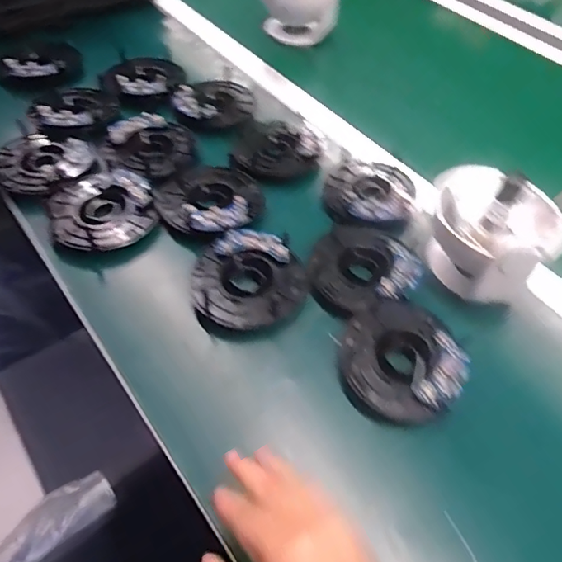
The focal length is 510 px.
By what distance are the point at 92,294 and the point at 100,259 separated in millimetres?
34

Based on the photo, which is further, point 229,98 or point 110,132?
point 229,98

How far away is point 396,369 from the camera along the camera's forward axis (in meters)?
0.41

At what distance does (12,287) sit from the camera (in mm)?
737

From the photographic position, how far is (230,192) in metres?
0.53

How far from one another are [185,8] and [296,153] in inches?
16.12

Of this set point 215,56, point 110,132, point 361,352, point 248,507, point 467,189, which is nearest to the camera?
point 248,507

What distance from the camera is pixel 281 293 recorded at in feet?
1.49

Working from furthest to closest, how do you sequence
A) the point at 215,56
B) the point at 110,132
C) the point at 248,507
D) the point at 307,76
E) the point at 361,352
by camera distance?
the point at 307,76 > the point at 215,56 > the point at 110,132 > the point at 361,352 > the point at 248,507

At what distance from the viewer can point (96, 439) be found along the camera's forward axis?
0.77 m

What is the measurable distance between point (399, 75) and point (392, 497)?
768 mm

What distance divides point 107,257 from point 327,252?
21.0 centimetres

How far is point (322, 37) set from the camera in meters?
0.77

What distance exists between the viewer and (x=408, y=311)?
0.44m

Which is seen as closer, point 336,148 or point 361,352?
point 361,352

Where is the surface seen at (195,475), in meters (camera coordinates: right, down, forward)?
(-0.064, 0.147, 0.399)

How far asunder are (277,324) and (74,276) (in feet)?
0.66

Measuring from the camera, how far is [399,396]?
0.39 meters

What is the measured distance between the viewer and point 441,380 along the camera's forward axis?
39.2 cm

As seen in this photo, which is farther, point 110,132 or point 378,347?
point 110,132

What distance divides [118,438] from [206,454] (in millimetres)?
417

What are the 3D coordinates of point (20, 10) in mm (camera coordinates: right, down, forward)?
(-362, -379, 714)

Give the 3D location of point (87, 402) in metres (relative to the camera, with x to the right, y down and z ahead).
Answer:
(-0.288, 0.180, 0.792)
